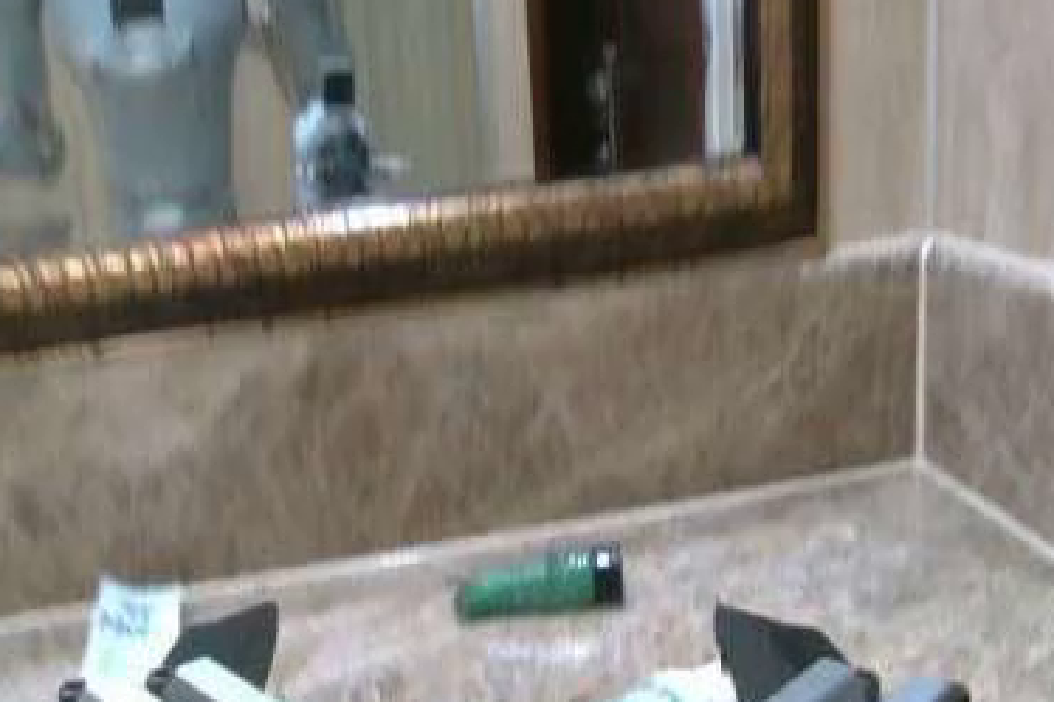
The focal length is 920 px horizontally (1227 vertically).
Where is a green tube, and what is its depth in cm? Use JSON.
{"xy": [539, 585], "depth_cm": 54.6}
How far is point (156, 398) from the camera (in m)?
0.591
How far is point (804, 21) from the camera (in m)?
0.605
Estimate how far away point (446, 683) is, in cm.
49.9
